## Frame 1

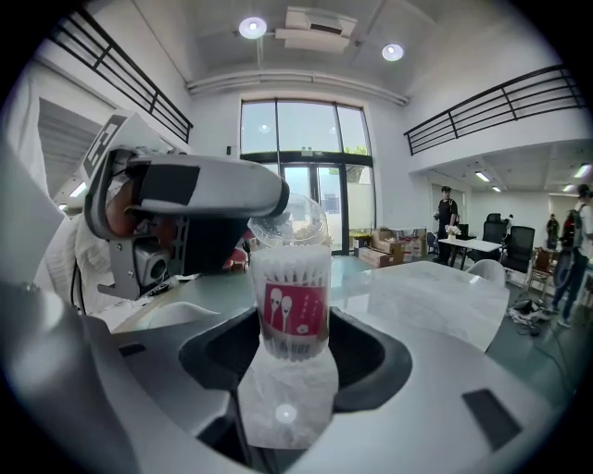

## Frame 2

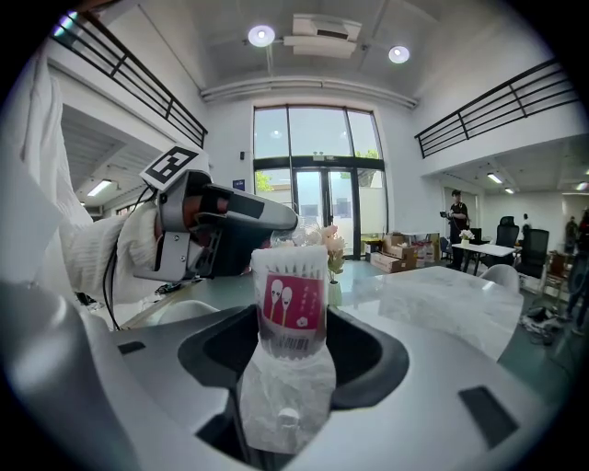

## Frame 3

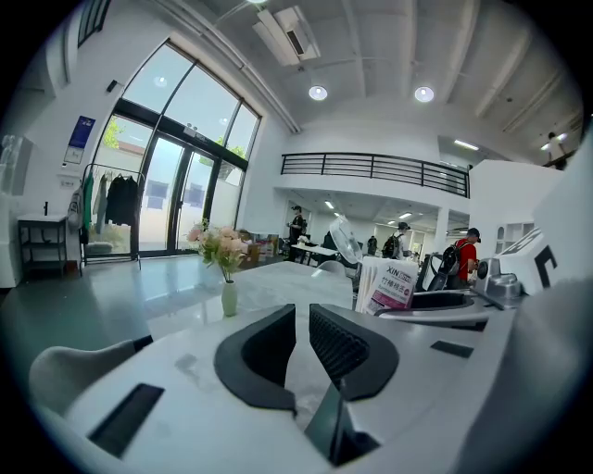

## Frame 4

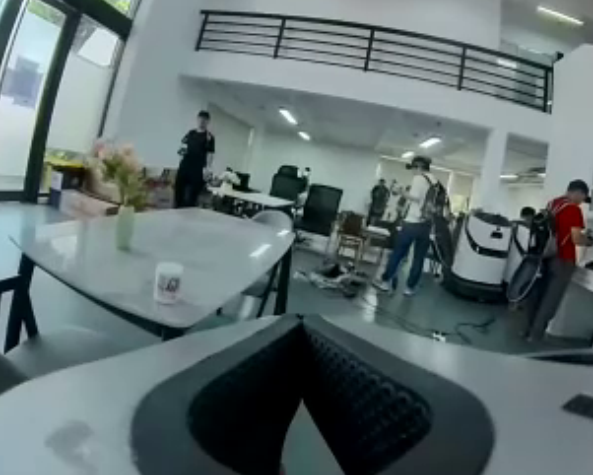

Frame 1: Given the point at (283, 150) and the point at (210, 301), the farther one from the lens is the point at (283, 150).
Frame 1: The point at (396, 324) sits 0.3 m from the camera.
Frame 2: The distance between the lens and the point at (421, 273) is 0.6 m.
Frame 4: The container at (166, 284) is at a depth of 0.6 m.
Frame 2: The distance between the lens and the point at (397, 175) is 2.9 m.
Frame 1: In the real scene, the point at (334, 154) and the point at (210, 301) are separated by 4.0 m, point to point.
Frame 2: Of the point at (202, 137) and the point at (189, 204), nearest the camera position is the point at (189, 204).
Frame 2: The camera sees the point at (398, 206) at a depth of 3.0 m.
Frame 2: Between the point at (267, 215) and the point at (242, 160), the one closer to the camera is the point at (267, 215).
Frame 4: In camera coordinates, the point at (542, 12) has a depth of 3.3 m.
